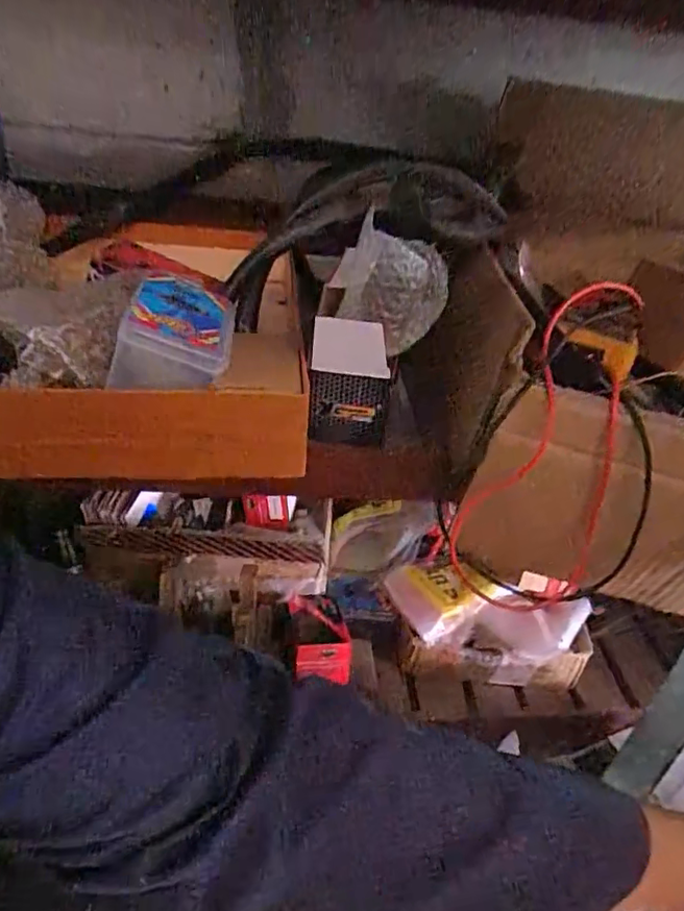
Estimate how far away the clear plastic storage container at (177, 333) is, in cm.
37.6
